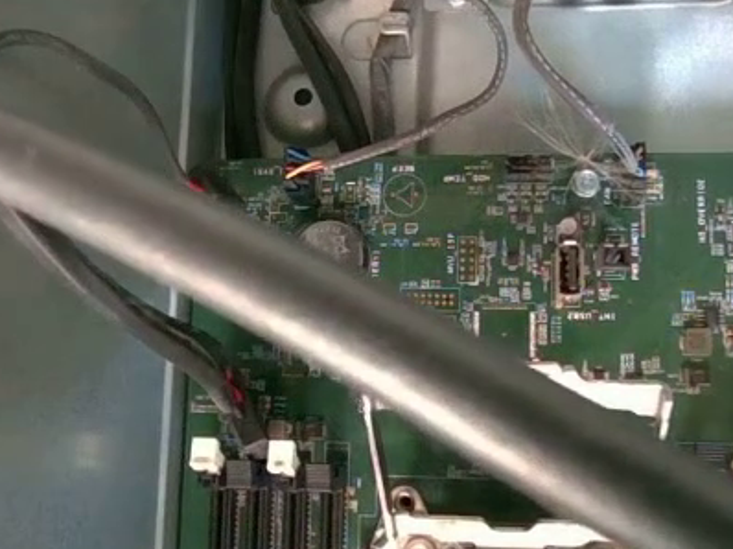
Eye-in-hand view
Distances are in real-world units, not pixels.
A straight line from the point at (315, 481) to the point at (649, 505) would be 6.3 inches long.
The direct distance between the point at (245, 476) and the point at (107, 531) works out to 1.3 inches.
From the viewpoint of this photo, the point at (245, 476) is 7.2 inches away.
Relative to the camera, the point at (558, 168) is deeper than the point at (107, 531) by 1.1 inches.
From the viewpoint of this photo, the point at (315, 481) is 7.3 inches away.
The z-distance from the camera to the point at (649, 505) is 1.3 inches.
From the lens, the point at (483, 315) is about 7.8 inches away.
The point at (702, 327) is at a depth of 7.3 inches.
